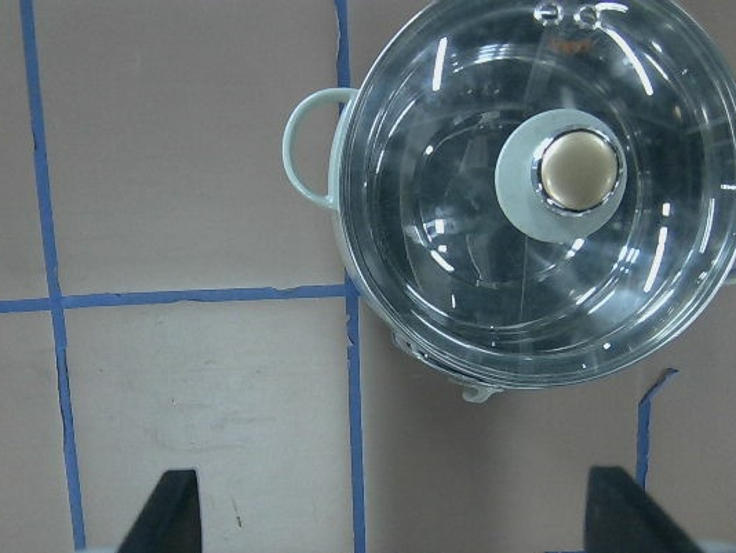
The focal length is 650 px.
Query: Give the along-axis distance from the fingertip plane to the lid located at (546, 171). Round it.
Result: That'd be 18 centimeters.
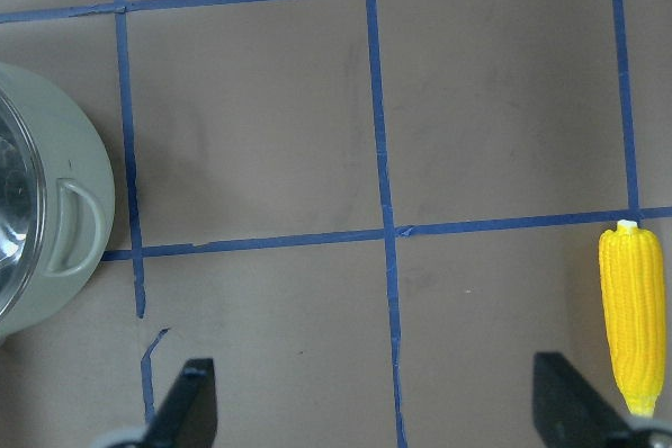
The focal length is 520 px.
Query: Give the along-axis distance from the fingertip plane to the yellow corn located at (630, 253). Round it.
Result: That'd be 30 centimeters.
